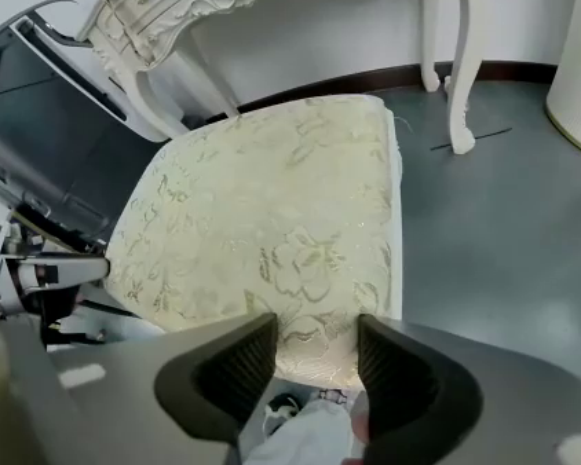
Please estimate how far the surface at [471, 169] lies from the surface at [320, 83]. roughly 72.4 centimetres
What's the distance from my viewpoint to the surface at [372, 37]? Maybe 56.7 centimetres.
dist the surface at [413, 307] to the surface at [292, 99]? Around 99.3 centimetres.
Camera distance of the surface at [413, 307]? Depth: 43.2 centimetres.
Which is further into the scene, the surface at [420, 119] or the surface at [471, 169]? The more distant is the surface at [420, 119].
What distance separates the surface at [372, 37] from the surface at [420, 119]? I get 37.8 centimetres.
